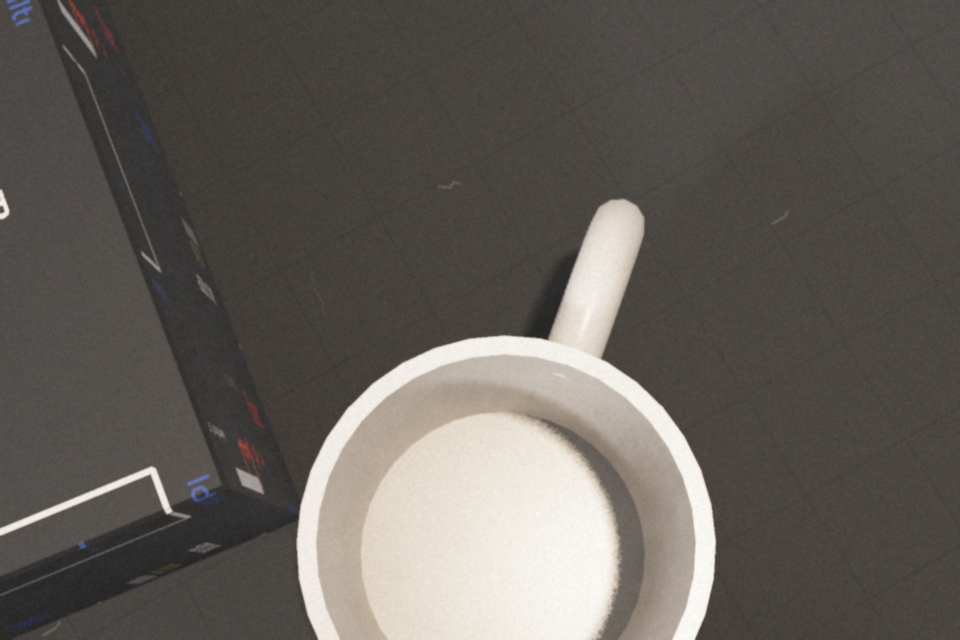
How far apart, point to point, are the mug at pixel x=512, y=488 and point x=52, y=283?
12.1 centimetres
Check whether point x=105, y=18 lies at a greater depth than point x=173, y=368.
Yes
camera to point x=523, y=506 distance pls
31.3 centimetres
Which is more close to camera, point x=52, y=283 or the mug at pixel x=512, y=488?
Point x=52, y=283
What is the distance between the camera and point x=959, y=172?
33.0 centimetres
Point x=868, y=242 is how far from the camera?
32.7 centimetres
